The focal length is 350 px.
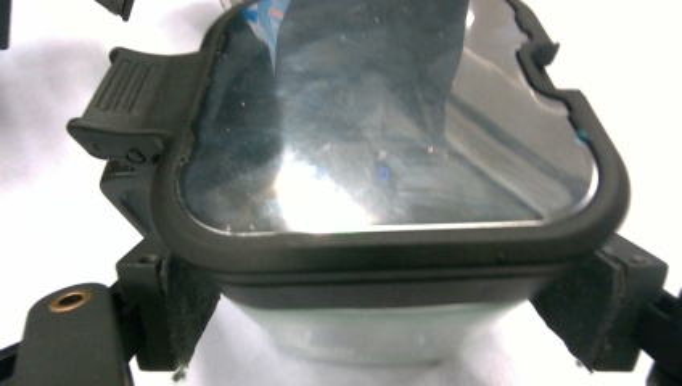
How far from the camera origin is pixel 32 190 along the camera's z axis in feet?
0.554

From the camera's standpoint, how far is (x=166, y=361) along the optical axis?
0.208 feet

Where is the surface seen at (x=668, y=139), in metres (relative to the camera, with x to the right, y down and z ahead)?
(0.153, -0.025, 0.162)

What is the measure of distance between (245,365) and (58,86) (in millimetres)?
211

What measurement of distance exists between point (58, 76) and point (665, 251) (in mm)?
329

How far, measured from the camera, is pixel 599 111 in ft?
0.572

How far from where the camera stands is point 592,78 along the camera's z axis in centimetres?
18.8

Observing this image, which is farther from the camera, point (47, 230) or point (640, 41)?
point (640, 41)

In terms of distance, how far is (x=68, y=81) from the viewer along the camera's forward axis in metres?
0.216

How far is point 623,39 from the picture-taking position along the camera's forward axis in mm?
205

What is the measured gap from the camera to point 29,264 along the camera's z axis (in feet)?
0.481

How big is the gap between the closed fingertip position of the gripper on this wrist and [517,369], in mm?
71

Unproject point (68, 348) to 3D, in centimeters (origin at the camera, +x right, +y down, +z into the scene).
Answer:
(-3.7, 2.1, 4.7)

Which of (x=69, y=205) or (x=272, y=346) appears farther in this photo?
(x=69, y=205)

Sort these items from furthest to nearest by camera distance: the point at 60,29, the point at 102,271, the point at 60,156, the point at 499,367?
the point at 60,29 > the point at 60,156 > the point at 102,271 > the point at 499,367

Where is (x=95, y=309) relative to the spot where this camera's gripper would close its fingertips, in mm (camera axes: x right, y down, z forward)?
(-47, 12, -58)

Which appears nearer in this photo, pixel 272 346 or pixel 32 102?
pixel 272 346

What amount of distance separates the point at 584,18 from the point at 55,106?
0.327 meters

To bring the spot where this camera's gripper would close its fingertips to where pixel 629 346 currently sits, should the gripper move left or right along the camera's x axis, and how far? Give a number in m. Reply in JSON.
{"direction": "right", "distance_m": 0.046}

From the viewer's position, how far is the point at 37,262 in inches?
5.77

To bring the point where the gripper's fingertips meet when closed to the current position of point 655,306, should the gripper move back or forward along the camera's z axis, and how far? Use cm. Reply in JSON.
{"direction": "back", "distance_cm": 5.0}

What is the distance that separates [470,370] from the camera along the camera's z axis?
115 mm

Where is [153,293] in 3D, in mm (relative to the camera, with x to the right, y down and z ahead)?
(-32, 17, 60)

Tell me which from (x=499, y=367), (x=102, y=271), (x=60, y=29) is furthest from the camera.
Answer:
(x=60, y=29)

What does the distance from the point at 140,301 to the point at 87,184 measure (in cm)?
14.1

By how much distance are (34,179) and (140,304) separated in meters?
0.164

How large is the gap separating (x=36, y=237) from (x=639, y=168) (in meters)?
0.270
